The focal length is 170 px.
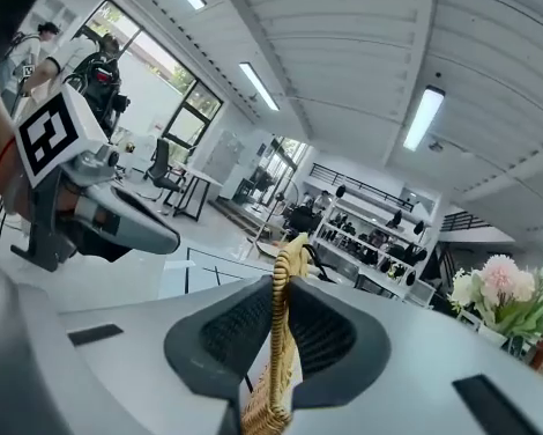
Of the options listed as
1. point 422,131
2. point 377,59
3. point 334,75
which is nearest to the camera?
point 377,59

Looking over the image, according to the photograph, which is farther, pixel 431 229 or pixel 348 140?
pixel 348 140

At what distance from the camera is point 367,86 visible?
67.90 inches

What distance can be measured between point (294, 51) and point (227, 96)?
99.50 inches

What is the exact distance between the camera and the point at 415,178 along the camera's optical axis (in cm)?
297.5

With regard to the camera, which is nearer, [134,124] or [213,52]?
[213,52]

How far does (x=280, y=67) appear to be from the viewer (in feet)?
7.09

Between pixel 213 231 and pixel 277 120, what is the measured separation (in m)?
3.30

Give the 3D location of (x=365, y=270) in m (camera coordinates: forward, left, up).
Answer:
(2.418, -1.397, -0.824)

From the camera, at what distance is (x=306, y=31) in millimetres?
1343

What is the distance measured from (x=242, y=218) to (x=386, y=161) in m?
3.65

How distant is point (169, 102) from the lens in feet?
9.91

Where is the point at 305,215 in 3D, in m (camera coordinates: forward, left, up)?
(3.980, -0.784, 0.031)

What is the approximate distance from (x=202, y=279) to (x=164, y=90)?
425.1 centimetres

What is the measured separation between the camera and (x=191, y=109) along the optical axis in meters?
3.45

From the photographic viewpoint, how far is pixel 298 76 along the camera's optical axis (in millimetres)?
2241

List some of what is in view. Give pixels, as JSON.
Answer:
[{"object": "lid", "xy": [280, 356]}]

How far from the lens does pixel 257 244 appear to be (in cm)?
211.5
